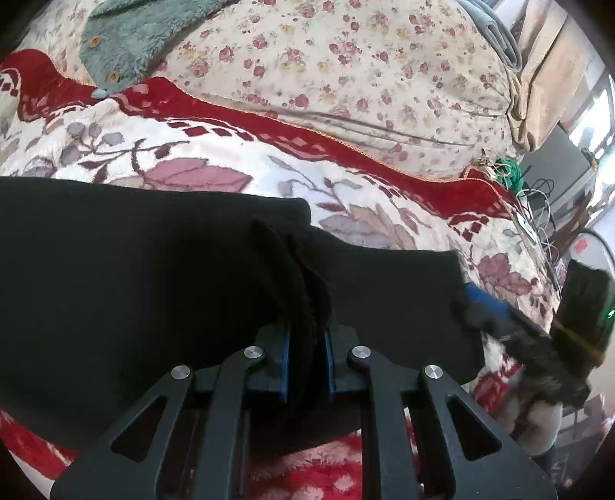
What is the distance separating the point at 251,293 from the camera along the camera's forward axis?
106 millimetres

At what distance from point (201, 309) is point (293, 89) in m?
0.383

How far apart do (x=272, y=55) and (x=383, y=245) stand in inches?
14.06

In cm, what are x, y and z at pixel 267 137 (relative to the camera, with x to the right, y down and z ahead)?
(-4.9, -15.2, 28.8)

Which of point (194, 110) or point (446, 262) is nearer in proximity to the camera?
point (446, 262)

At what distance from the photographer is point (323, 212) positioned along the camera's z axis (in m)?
0.225

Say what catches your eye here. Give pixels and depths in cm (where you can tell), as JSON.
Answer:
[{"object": "rose-print quilt", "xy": [345, 69], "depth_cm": 33.6}, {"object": "red-and-cream floral blanket", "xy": [215, 154], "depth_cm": 21.0}, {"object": "black pants", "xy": [153, 277], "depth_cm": 9.6}, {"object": "grey-green fleece garment", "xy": [134, 30]}]

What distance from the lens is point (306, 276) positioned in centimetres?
9.7

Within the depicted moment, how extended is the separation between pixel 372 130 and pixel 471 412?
46.2 centimetres

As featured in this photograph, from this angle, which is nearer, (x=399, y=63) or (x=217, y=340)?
(x=217, y=340)

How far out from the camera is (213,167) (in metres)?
0.194

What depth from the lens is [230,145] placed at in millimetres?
231

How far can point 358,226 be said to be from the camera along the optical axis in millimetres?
229

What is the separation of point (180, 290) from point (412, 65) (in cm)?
59.3

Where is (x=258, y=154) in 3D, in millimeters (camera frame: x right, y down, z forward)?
(-51, -107, 243)

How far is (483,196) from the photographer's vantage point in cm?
44.0

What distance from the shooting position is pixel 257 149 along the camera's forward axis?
0.252 meters
